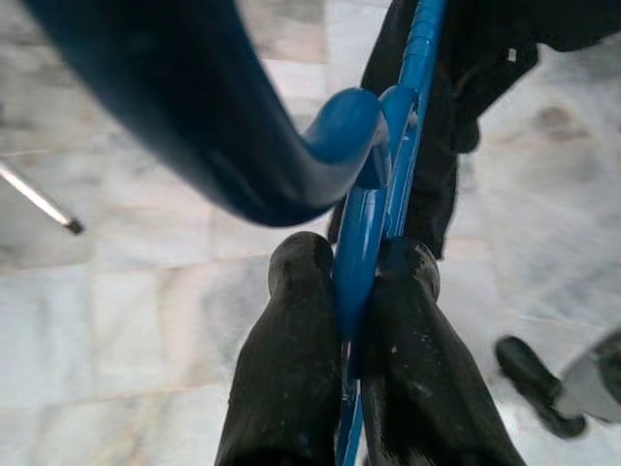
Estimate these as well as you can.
1. Pixel (107, 405) — depth, in cm? Roughly is fine. Leave out the unit.
73
2. Tell me how far it is between the blue bar at (365, 233) and pixel (36, 192). In cm, please. Roughly is fine. Leave out the unit.
92
3. Depth-wise, pixel (70, 324) or the blue bar at (365, 233): which comes first?
blue bar at (365, 233)
4. Estimate, in the real 3D scene, the distance from pixel (92, 328) to pixel (409, 350). In cm, please. Roughly is fine. Leave out the unit.
87
5. What's the range from the camera to pixel (36, 192), in cm? Roughly is fine. Leave out the unit.
79
6. Pixel (409, 350) or pixel (92, 328), farther from camera?
pixel (92, 328)
7. Pixel (509, 404) closer than 50 cm to the lens?
no
8. Estimate how far pixel (107, 405) lies from pixel (70, 324) in the physical scene. In cm, please. Roughly is fine. Leave out the unit.
18
